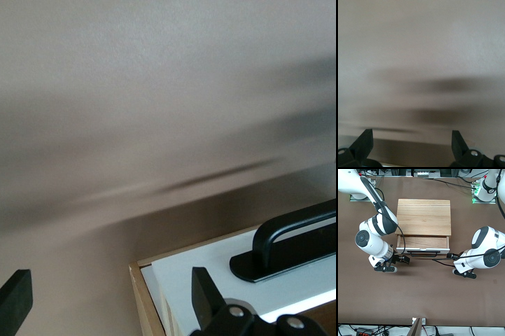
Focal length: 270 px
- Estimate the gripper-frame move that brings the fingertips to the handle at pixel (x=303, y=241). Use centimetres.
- The handle at pixel (x=303, y=241) is 14.8 centimetres to the right, 0.1 centimetres up and 5.1 centimetres forward.
